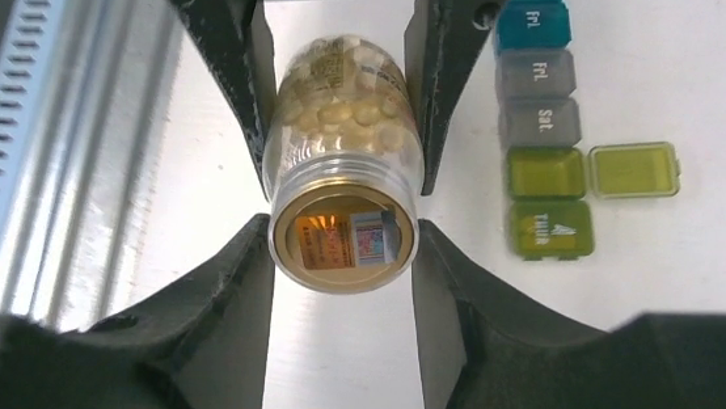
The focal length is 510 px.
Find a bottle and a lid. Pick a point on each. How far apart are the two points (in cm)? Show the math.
Bottle: at (343, 163), depth ≈ 13.2 cm
Lid: at (343, 237), depth ≈ 13.4 cm
Offset across the image ≈ 2.0 cm
Depth offset = 13.4 − 13.2 = 0.2 cm
Total distance = √(offset across the image² + depth offset²) = √(2.0² + 0.2²) = 2.0 cm
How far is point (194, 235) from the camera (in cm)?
29.8
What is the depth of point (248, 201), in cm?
30.0
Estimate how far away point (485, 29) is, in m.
0.148
